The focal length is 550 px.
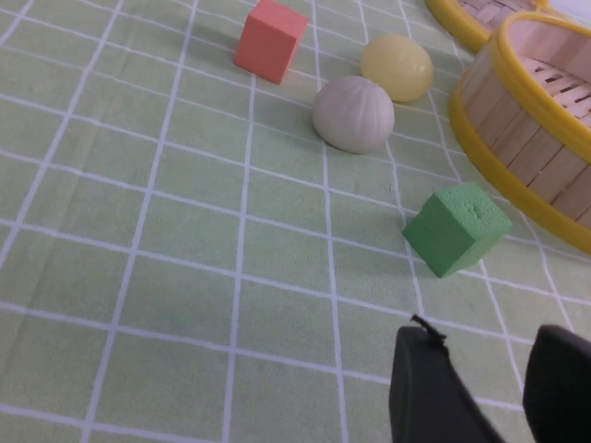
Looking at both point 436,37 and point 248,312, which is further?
point 436,37

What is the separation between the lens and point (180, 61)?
1.156 ft

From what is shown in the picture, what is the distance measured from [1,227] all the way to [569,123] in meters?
0.31

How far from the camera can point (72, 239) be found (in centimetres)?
23.2

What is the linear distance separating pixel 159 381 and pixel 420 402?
142 mm

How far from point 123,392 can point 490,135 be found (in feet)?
0.98

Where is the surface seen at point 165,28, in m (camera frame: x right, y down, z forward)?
(-0.087, -0.130, 0.372)

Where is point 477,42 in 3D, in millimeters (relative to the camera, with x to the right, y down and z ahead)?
(169, -167, 532)

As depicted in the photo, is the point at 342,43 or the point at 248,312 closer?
the point at 248,312

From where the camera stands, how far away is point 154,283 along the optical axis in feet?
0.76

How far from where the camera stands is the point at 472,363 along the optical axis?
26.8 cm

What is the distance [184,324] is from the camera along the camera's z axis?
0.22 m

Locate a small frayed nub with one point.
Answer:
(424, 325)

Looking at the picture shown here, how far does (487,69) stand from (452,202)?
151 mm

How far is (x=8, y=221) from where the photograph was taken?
0.23 meters

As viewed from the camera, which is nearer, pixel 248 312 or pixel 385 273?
pixel 248 312

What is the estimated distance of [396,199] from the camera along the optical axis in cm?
33.6

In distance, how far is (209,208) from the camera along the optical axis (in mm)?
274
